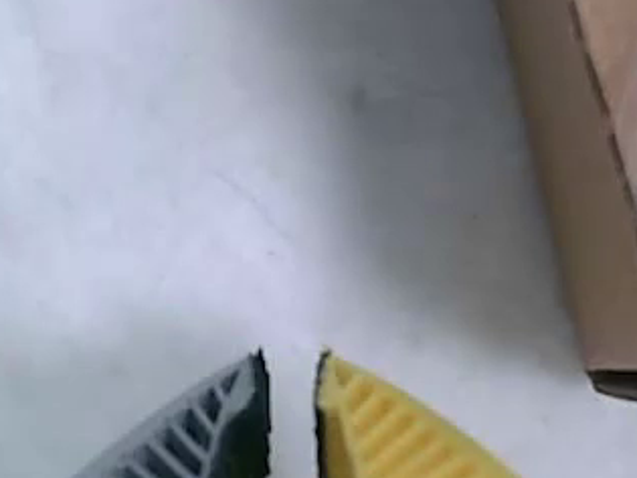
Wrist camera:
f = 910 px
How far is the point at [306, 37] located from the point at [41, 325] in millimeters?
approximately 69 millimetres

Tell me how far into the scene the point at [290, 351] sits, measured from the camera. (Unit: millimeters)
approximately 156 millimetres

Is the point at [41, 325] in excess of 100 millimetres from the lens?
yep

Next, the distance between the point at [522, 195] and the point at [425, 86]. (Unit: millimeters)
approximately 26 millimetres

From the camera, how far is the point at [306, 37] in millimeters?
approximately 164 millimetres

